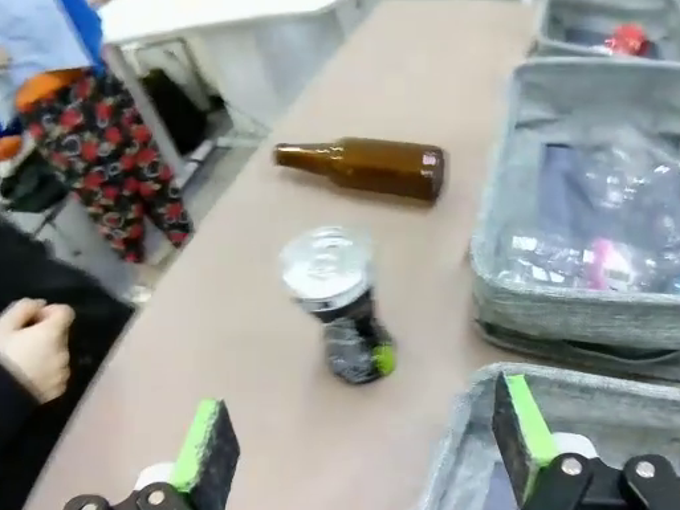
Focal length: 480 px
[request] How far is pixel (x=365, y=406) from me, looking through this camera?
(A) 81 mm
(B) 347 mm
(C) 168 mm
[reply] B
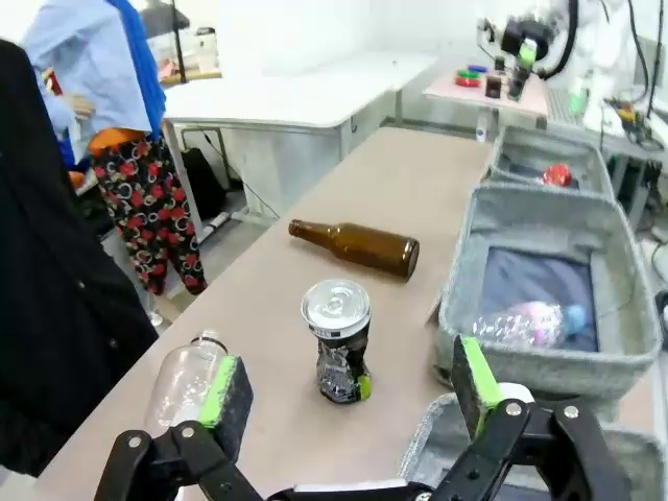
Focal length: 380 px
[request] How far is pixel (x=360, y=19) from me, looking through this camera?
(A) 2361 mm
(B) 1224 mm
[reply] A
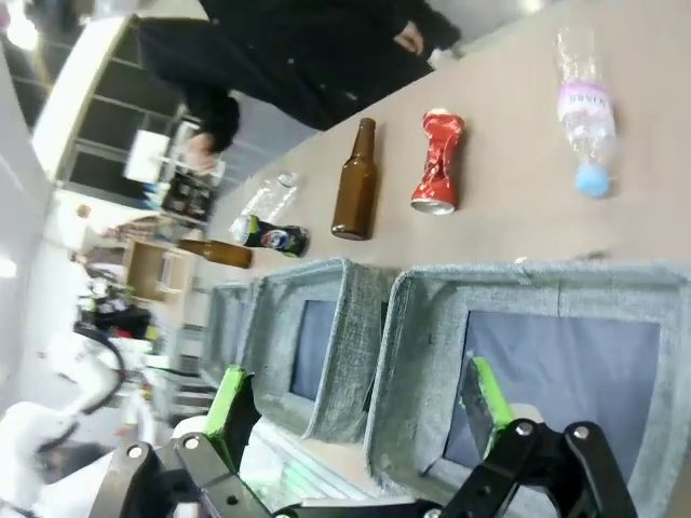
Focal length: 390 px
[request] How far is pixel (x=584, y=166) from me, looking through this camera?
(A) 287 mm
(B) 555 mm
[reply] A
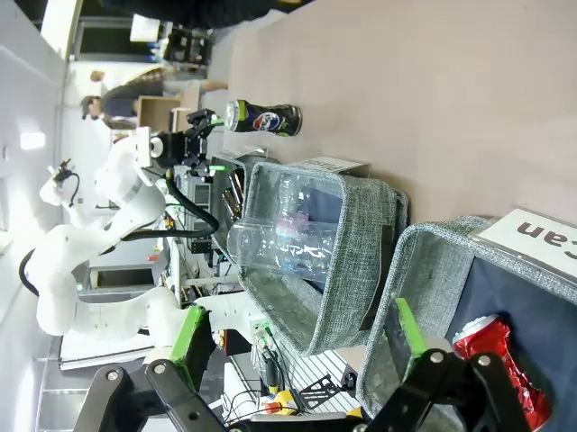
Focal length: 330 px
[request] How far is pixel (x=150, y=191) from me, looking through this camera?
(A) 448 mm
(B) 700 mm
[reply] B
